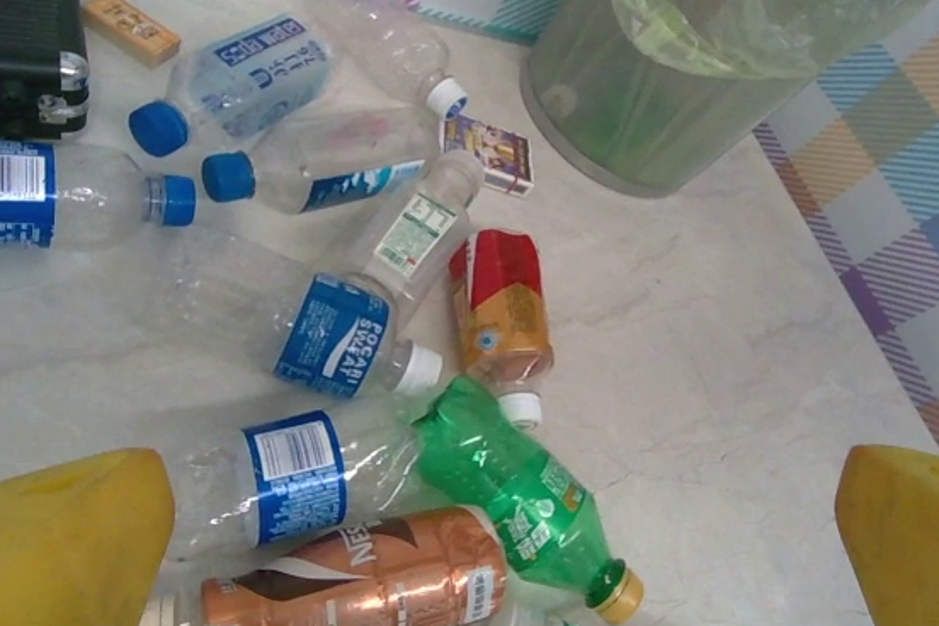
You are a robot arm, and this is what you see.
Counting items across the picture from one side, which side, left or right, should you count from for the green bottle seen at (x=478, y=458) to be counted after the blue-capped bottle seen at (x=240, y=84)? left
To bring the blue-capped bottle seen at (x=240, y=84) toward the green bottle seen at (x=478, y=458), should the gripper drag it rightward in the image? yes
